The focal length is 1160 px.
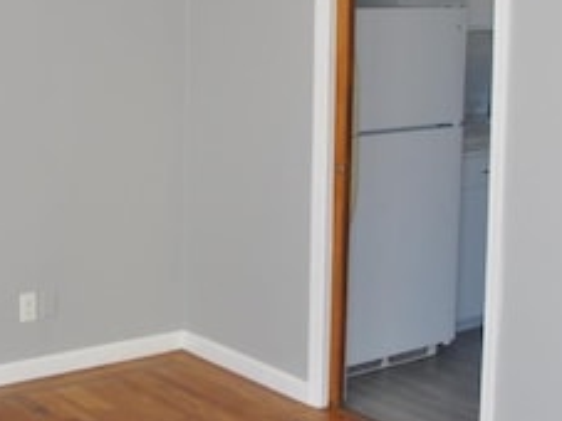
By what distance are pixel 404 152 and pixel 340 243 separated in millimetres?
654

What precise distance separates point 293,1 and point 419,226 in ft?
4.04

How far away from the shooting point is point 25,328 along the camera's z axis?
4979 millimetres

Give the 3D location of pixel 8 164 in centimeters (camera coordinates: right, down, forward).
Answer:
(-113, -19, 480)

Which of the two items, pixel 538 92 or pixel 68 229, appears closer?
pixel 538 92

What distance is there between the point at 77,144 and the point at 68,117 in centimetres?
13

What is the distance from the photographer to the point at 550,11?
369 centimetres

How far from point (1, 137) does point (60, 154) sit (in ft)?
0.93

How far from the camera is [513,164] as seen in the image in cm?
387

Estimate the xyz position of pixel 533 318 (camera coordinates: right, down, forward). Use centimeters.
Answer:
(83, 35, 389)

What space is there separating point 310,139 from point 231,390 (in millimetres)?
1134

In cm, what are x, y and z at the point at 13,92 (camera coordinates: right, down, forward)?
(-111, -49, 475)

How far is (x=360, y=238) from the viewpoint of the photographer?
5000mm

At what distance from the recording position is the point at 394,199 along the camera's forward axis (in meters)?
5.12

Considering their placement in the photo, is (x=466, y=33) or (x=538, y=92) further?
(x=466, y=33)

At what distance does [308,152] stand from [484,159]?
1.30m

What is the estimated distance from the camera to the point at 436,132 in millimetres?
5261

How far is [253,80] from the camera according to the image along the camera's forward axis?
4.91 m

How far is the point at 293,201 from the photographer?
4.79 m

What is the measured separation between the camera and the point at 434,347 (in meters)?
5.50

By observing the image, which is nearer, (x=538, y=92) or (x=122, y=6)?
(x=538, y=92)
